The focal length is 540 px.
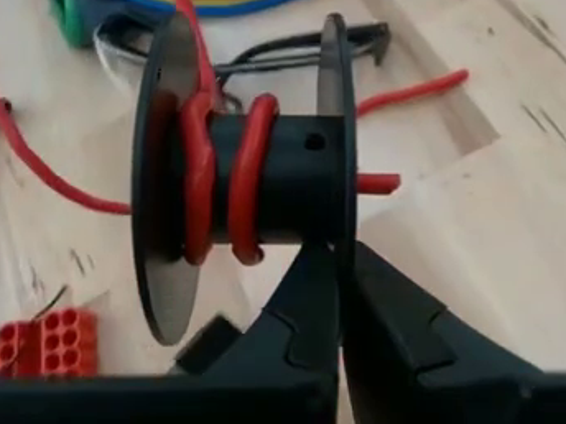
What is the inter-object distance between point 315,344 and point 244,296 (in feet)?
0.533

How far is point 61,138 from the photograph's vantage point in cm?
27.4

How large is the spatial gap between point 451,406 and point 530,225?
18.0cm

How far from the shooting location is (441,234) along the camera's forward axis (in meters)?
0.217

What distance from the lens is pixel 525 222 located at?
8.33 inches

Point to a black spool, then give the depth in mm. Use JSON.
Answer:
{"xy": [306, 189], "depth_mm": 109}

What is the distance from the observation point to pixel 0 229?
10.37 inches

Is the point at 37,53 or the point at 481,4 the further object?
the point at 37,53

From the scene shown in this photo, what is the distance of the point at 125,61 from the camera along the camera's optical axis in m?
0.281

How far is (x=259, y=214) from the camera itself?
112mm

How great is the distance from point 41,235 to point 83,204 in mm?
25

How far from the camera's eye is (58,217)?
0.849ft

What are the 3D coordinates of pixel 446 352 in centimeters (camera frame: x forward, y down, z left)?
(6.4, 1.7, -1.9)

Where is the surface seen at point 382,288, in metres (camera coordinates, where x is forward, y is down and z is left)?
(0.082, 0.012, -0.015)

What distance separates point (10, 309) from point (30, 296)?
1.1 cm

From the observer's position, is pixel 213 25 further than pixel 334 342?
Yes

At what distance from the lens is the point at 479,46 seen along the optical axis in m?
0.241

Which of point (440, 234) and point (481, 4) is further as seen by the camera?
point (481, 4)
